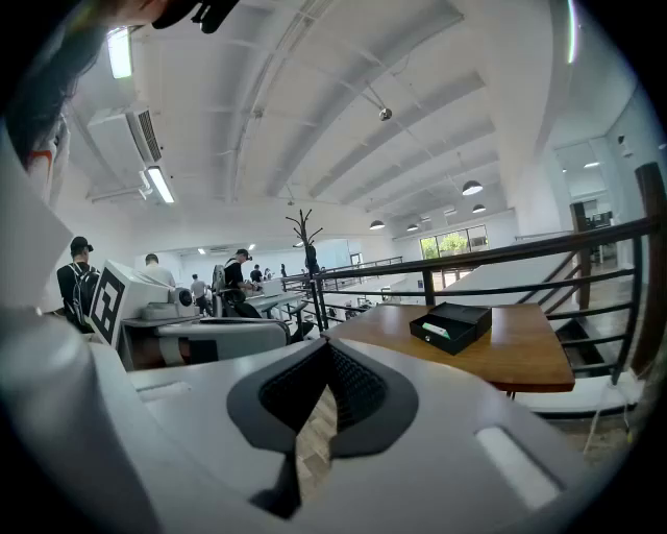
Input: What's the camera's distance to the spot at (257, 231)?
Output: approx. 4.31 m
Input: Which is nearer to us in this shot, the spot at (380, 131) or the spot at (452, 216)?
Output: the spot at (380, 131)
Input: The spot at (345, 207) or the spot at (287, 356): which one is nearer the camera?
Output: the spot at (287, 356)
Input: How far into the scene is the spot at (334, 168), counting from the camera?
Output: approx. 3.97 m
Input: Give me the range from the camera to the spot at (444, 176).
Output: approx. 3.89 m
